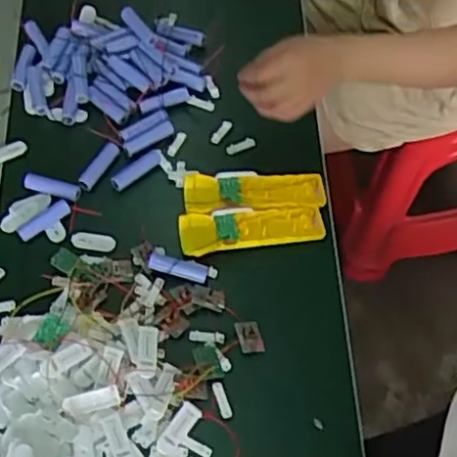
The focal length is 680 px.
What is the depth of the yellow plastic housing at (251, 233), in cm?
76.6
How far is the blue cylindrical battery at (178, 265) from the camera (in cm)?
74.7
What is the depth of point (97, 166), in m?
0.80
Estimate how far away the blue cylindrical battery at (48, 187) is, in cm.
79.6
